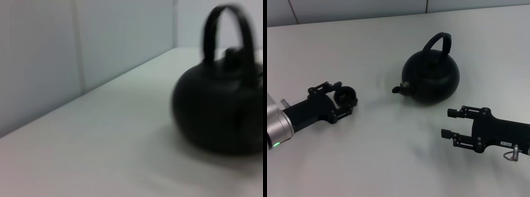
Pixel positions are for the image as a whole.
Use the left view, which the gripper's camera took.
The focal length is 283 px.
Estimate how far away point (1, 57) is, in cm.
40.4
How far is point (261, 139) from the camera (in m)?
0.28
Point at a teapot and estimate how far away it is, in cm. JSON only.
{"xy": [221, 113], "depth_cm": 28.2}
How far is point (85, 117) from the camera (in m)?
0.45
